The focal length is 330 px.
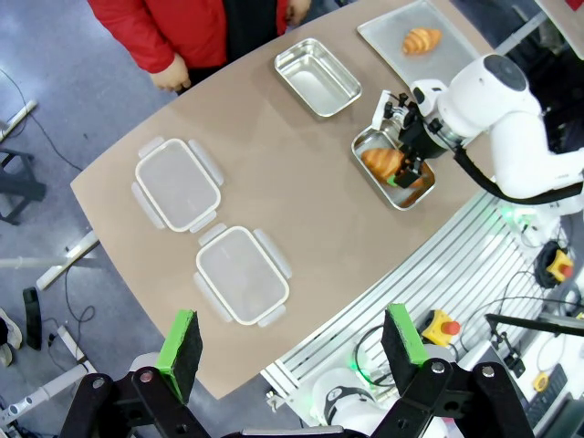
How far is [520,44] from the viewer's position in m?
1.733

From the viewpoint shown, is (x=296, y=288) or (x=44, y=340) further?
(x=44, y=340)

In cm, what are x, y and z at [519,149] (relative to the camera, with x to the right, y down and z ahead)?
(31.8, -10.4, 37.7)

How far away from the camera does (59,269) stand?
1418mm

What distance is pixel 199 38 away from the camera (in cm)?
65.9

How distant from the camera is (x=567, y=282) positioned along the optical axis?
86.3 centimetres

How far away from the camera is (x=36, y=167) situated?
1.496 m

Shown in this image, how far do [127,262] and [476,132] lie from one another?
0.711 metres

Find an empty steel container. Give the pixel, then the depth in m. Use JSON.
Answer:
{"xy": [318, 78], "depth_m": 0.725}

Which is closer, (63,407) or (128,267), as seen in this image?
(128,267)

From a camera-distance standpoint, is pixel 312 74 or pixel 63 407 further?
pixel 63 407

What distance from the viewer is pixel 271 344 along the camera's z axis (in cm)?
66.1

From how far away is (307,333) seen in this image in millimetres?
669

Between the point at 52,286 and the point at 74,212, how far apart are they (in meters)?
0.425

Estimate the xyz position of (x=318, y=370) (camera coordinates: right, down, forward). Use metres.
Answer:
(0.068, 0.378, 0.799)

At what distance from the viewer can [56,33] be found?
1557 mm

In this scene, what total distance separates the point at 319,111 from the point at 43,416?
2199 mm

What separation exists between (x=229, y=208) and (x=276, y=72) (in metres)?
0.336
